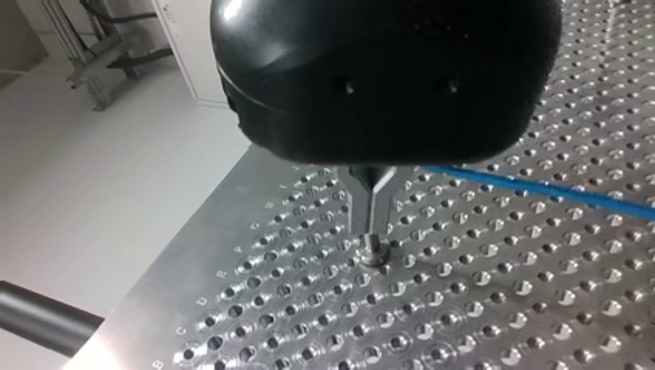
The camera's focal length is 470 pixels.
Find which of the spot at pixel (326, 245) and the spot at pixel (22, 73) lies farther from the camera. Use a full sentence.
Of the spot at pixel (326, 245) and the spot at pixel (22, 73), the more distant from the viewpoint is the spot at pixel (22, 73).
depth check: the spot at pixel (27, 164) vs the spot at pixel (476, 199), which is farther
Use a full sentence.
Comparing the spot at pixel (27, 164) with the spot at pixel (476, 199), the object at greater depth is the spot at pixel (27, 164).
What distance separates the spot at pixel (454, 228) from the camera? Answer in inches. Use a full sentence.
From the viewpoint of this photo, the spot at pixel (454, 228) is 11.0 in away.
Of the two, the spot at pixel (566, 201) and the spot at pixel (543, 127), which is closest to the camera? Use a full sentence.
Between the spot at pixel (566, 201) and the spot at pixel (543, 127), the lens is nearest to the spot at pixel (566, 201).
